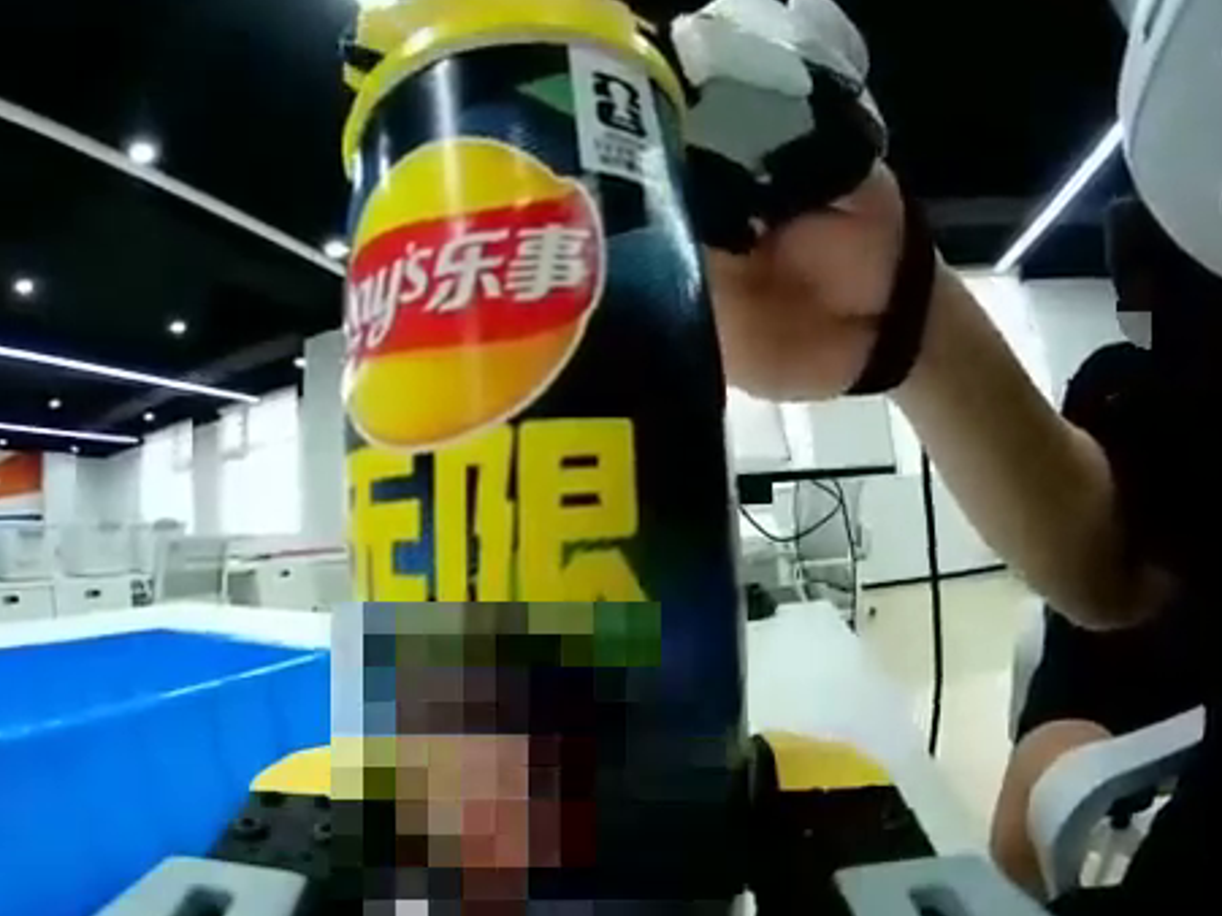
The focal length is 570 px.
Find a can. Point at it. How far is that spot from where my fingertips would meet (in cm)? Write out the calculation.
Where the fingertips would meet: pixel (562, 690), depth ≈ 12.4 cm
Can: pixel (532, 380), depth ≈ 6.8 cm
Ahead = object depth − fingertip depth = 6.8 − 12.4 = -5.6 cm
Right of the fingertips ≈ -0.2 cm
Down from the fingertips ≈ -6.1 cm
Total distance = √(ahead² + right² + down²) = √((-5.6)² + (-0.2)² + (-6.1)²) = 8.3 cm
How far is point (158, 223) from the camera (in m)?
2.631
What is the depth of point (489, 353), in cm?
6.8
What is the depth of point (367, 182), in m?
0.079
